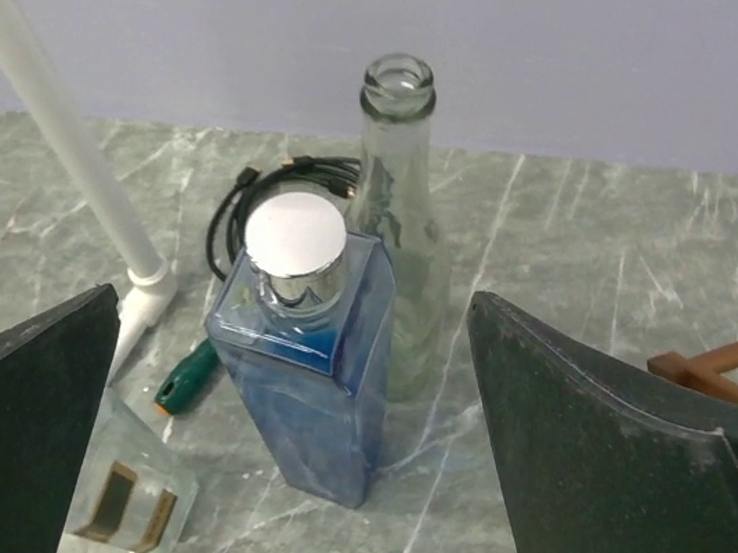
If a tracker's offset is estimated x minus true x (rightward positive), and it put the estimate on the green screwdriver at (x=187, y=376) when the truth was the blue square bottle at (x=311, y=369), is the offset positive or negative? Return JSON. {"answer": "negative"}
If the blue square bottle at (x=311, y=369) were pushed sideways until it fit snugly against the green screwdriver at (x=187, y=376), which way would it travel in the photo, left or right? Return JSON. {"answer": "left"}
